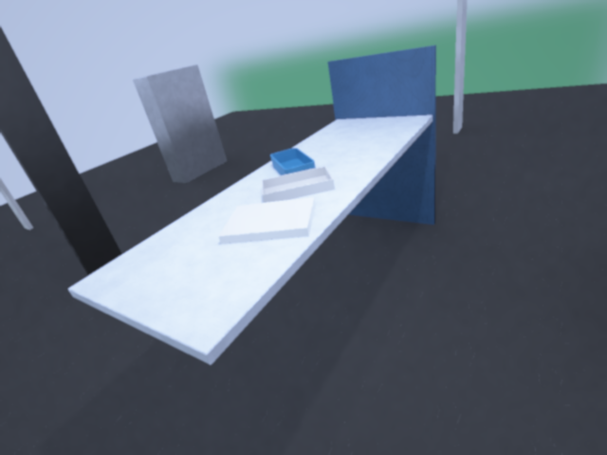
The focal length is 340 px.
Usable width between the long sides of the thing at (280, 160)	107 mm
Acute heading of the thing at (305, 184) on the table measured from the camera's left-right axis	7°
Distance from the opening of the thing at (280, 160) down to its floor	46 mm
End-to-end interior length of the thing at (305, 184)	226 mm
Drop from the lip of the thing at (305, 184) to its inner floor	33 mm
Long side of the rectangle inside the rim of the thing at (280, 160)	227 mm
